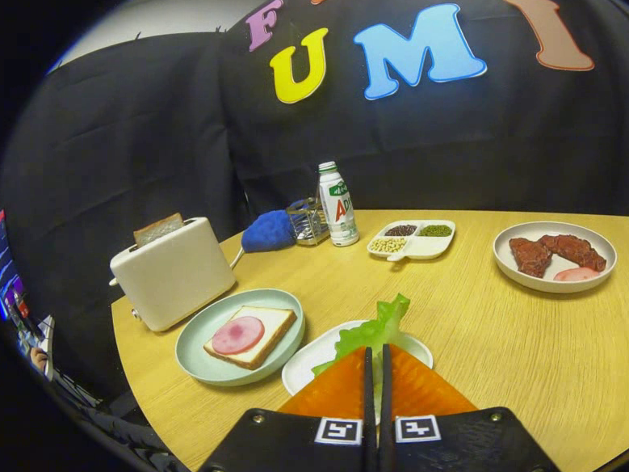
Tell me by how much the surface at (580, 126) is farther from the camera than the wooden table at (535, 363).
It's 14.2 cm farther away.
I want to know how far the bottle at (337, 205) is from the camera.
The camera is 54.8 cm from the bottle at (337, 205).
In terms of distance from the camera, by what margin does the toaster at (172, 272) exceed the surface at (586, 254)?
Just about 18.7 cm.
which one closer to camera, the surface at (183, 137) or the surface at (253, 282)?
That would be the surface at (253, 282).
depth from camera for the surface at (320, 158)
Close to 84.0 cm.
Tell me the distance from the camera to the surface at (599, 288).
About 18.0 cm.
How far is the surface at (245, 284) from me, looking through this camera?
That's 52.8 cm.
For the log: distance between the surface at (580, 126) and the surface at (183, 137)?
148.0 cm or so.
